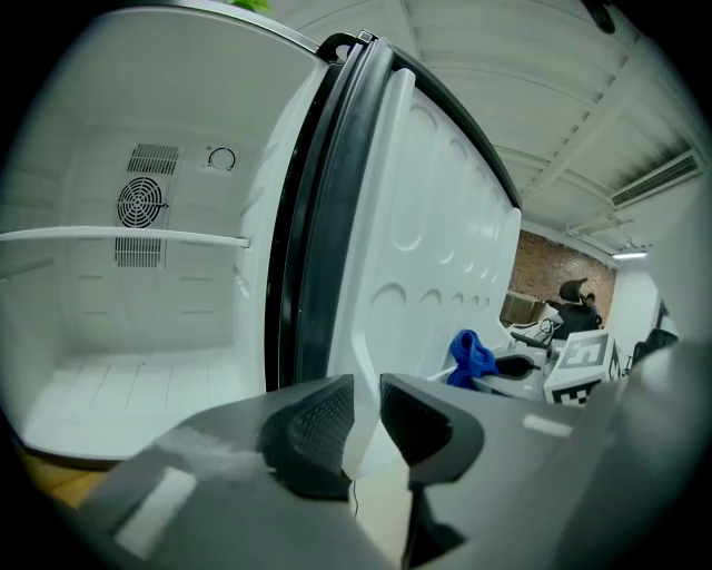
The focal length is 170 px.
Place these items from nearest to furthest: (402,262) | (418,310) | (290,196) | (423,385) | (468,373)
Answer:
(423,385), (290,196), (402,262), (418,310), (468,373)

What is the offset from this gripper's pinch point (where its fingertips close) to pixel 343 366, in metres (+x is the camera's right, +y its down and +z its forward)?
(-0.021, 0.002, 0.004)

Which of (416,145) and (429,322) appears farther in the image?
(429,322)

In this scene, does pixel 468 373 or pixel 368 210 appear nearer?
pixel 368 210

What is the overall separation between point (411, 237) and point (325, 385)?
12.9 cm

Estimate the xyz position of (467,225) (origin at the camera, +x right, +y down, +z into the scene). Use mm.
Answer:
(127, -78, 175)

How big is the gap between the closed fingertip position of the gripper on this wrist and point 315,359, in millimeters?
41

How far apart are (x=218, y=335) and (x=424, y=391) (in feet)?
1.179

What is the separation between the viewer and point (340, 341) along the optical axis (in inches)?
4.48

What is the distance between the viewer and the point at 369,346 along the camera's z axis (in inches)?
5.81

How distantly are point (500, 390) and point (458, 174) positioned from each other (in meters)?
0.264

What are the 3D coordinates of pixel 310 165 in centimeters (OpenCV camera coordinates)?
(-3.0, -7.4, 8.5)

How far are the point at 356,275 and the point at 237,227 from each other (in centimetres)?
26.6

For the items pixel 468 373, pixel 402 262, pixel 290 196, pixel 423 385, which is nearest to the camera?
pixel 423 385

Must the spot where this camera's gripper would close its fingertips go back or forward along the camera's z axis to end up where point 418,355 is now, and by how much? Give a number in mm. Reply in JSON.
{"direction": "forward", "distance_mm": 80}

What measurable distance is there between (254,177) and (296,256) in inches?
5.86

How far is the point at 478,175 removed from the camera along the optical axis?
0.544 feet

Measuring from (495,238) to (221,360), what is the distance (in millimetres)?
506

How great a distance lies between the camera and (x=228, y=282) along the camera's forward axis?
0.842ft

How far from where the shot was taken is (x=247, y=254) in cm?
13.7

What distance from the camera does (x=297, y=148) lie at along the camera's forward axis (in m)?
0.105

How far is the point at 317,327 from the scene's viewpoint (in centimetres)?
10.7

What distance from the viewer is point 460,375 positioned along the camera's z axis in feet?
0.688

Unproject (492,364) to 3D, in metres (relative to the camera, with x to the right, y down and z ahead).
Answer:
(0.180, 0.103, 0.187)

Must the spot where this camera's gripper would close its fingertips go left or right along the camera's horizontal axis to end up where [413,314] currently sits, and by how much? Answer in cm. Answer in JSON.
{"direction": "right", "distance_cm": 4.3}

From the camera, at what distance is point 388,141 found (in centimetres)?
8.6
